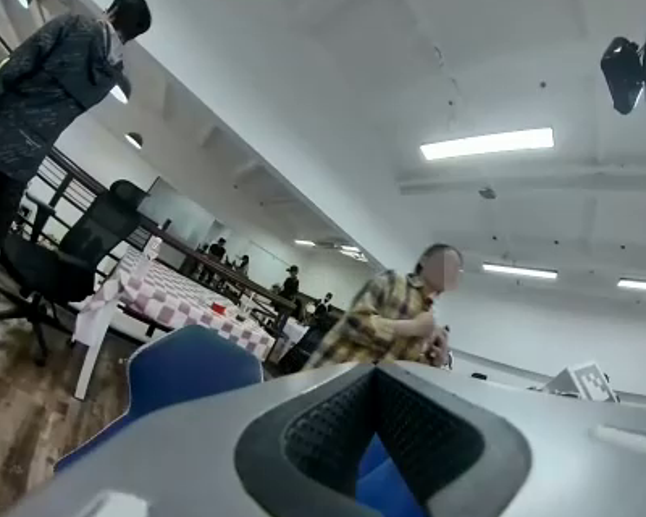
closest between the point at (x=194, y=294) and the point at (x=448, y=233) - the point at (x=194, y=294)
distance from camera to the point at (x=317, y=159) - 2.92 metres
line length the point at (x=317, y=159) to the point at (x=515, y=314) - 4.63 metres
closer to camera (the point at (x=501, y=267) vs the point at (x=515, y=314)) - the point at (x=501, y=267)
the point at (x=343, y=231) distance from viewpoint - 3.32 metres
camera-to-point at (x=314, y=58) distance - 2.62 metres
the point at (x=448, y=233) to the point at (x=501, y=267) straight line - 1.27 metres
